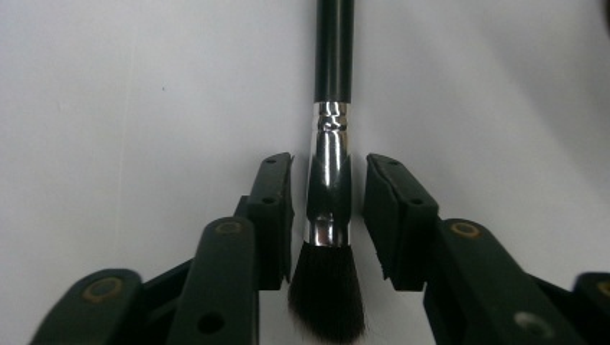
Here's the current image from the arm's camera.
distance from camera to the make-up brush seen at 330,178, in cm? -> 8.8 centimetres
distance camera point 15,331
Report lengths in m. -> 0.113 metres
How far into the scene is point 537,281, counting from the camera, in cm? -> 6.2 centimetres
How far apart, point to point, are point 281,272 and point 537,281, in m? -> 0.053 metres
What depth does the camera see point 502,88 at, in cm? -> 10.7 centimetres
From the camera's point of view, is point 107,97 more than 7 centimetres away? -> yes
